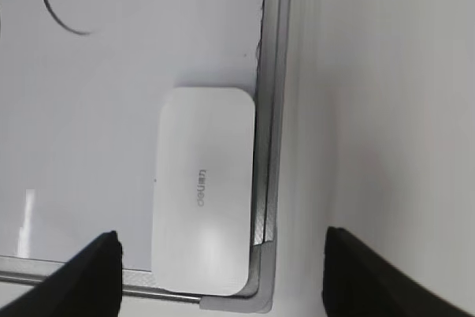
How far do I need to slide sideways to line up with the eraser at (202, 189)? I need it in cm. left: 0.9
Does the TCP fall short of the eraser at (202, 189) after 6 centimetres along its heading? Yes
